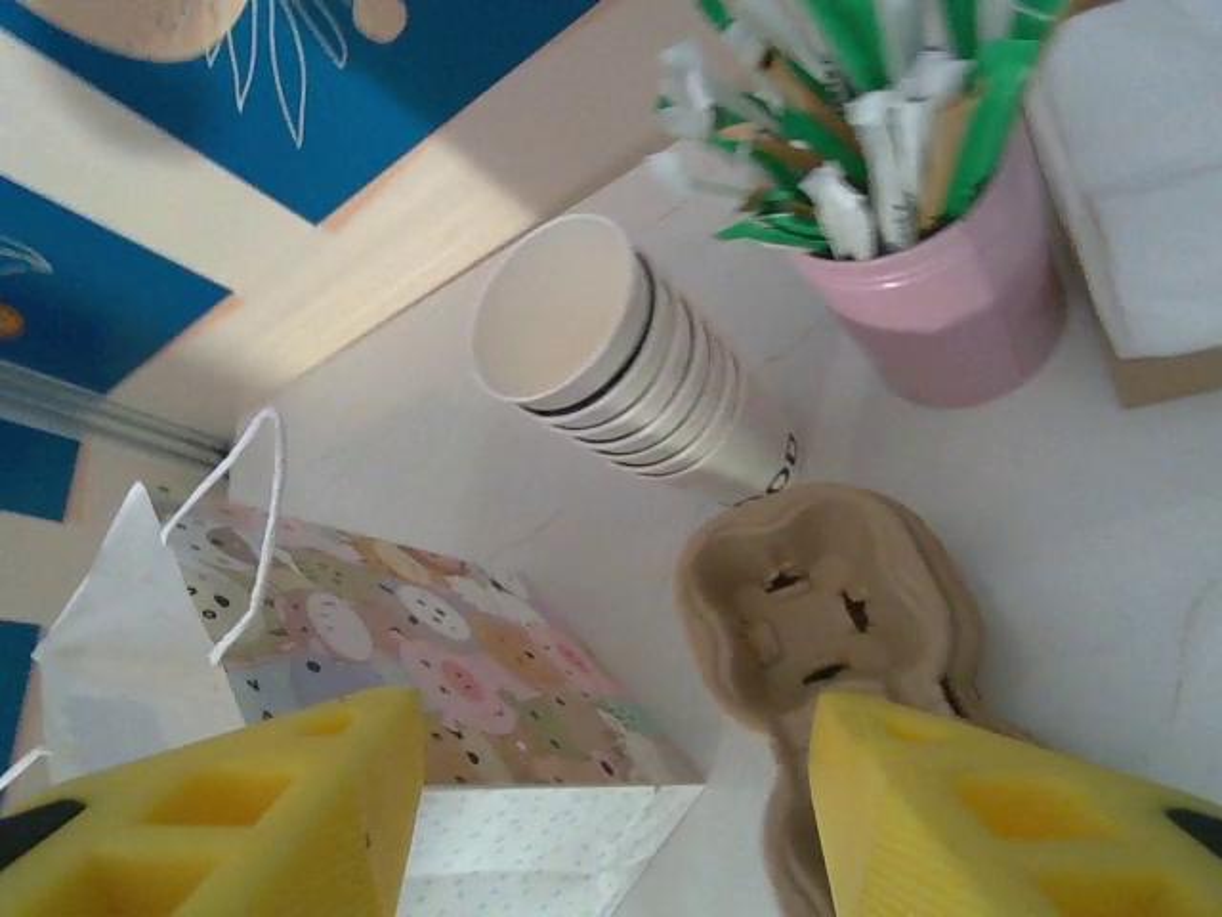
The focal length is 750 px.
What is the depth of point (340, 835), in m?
0.068
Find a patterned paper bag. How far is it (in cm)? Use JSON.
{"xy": [421, 660], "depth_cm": 33.9}
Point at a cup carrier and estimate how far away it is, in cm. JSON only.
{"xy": [831, 602], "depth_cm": 35.6}
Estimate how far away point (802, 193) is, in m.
0.270
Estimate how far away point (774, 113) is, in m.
0.272
